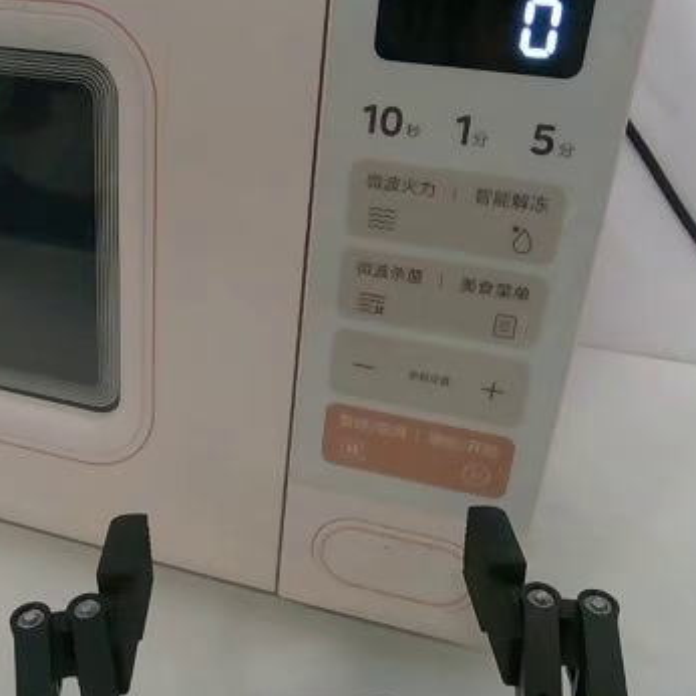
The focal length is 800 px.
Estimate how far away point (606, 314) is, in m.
0.52
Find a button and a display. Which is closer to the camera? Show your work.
Button: pixel (373, 558), depth ≈ 27.0 cm
Display: pixel (443, 17), depth ≈ 20.3 cm
Depths: 20.3 < 27.0
Closer to the camera: display
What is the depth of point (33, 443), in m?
0.30
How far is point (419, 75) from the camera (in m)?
0.21
